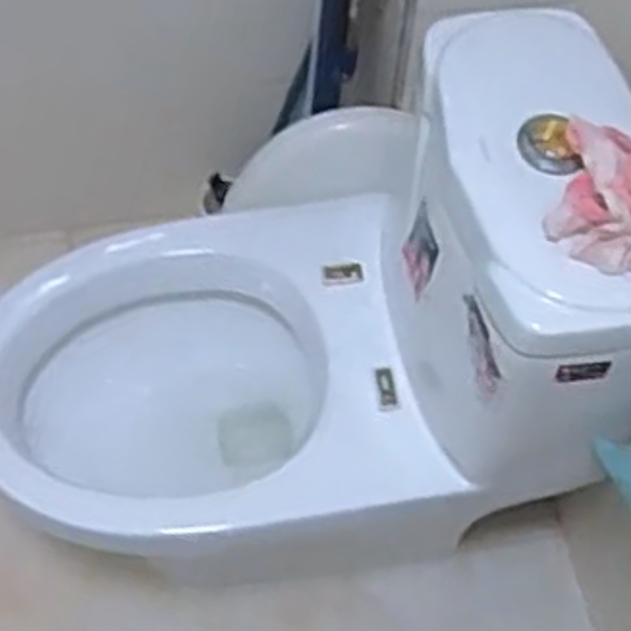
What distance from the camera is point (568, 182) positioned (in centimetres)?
101.3

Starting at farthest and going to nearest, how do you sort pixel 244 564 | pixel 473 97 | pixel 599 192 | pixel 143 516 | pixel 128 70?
pixel 128 70 → pixel 244 564 → pixel 143 516 → pixel 473 97 → pixel 599 192

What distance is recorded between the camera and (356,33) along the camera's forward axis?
58.11 inches

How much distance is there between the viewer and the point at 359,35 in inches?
57.97

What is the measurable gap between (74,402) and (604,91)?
719 mm

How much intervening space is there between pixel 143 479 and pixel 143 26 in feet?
2.261

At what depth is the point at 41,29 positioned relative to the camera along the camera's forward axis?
1666 mm

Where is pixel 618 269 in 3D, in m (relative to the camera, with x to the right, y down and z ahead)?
(0.258, -0.040, 0.968)

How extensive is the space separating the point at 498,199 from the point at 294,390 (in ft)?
1.795

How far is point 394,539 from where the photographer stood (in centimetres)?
156.0

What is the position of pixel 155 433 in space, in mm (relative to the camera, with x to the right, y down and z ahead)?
(-201, 147, 1443)

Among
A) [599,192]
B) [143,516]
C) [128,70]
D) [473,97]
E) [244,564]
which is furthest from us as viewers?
[128,70]

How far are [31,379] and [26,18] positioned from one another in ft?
1.939

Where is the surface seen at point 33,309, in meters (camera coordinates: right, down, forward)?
(-0.327, -0.007, 1.332)

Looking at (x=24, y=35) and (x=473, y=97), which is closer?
(x=473, y=97)

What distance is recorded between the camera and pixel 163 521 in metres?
1.249

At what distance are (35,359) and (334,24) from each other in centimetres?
54.5

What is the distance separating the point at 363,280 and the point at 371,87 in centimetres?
29.1

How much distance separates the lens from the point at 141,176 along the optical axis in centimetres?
186.2

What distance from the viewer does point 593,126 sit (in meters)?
1.025

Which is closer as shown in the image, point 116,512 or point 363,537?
point 116,512

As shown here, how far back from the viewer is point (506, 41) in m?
1.128

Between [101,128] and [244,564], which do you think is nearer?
[244,564]
